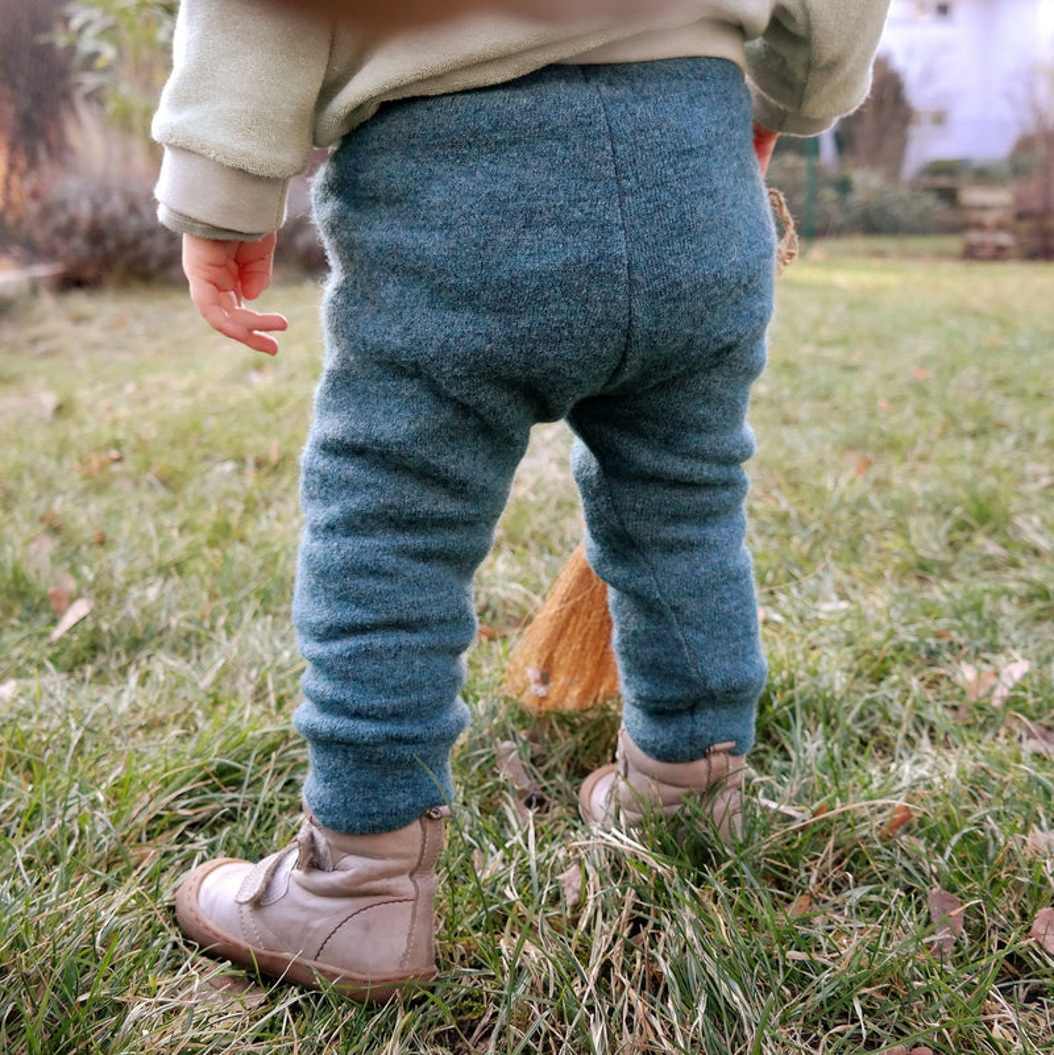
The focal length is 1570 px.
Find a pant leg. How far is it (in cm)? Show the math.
Location: (436, 406)
Edge pixels: (341, 827), (510, 84)
Apparent size = sqrt((510 - 341)^2 + (827 - 84)^2) = 762 px
Physical size: about 35.8 cm
Depth = focal length * physical size / apparent size = 1570 * 35.8 / 762 = 73.8 cm
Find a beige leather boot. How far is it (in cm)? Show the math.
Location: (326, 909)
Edge pixels: (178, 919), (434, 901)
Apparent size = sqrt((434 - 178)^2 + (919 - 901)^2) = 257 px
Physical size: about 13.1 cm
Depth = focal length * physical size / apparent size = 1570 * 13.1 / 257 = 80.0 cm
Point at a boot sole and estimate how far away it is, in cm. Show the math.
Location: (273, 958)
Edge pixels: (175, 908), (389, 997)
Apparent size = sqrt((389 - 175)^2 + (997 - 908)^2) = 232 px
Physical size: about 12.0 cm
Depth = focal length * physical size / apparent size = 1570 * 12.0 / 232 = 81.2 cm
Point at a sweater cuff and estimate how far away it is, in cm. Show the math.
Location: (216, 198)
Edge pixels: (157, 183), (285, 215)
Apparent size = sqrt((285 - 157)^2 + (215 - 183)^2) = 132 px
Physical size: about 6.0 cm
Depth = focal length * physical size / apparent size = 1570 * 6.0 / 132 = 71.4 cm
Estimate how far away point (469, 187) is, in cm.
70.8
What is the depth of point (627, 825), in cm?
89.2
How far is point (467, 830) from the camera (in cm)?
90.1
